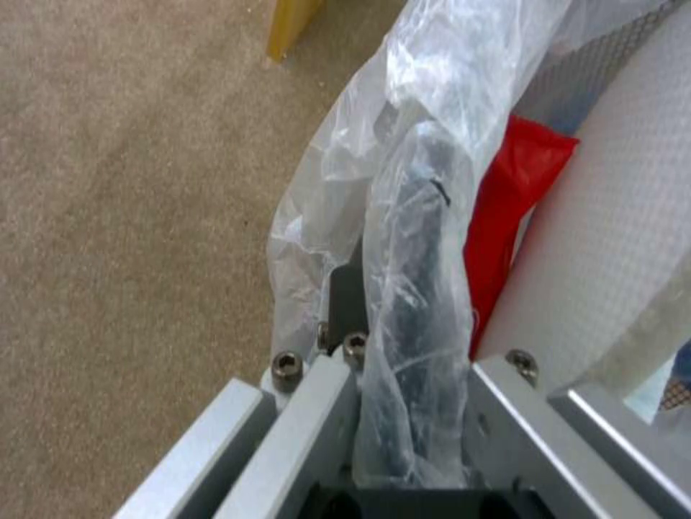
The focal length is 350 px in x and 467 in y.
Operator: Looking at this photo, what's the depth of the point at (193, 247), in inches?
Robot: 16.6 inches.
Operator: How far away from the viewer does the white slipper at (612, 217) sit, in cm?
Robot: 12.7 centimetres.
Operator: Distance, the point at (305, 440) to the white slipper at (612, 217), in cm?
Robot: 12.5 centimetres.
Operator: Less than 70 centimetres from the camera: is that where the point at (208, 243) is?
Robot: Yep.
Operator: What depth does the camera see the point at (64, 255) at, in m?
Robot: 0.365 metres.
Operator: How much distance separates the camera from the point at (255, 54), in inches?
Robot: 22.3 inches.
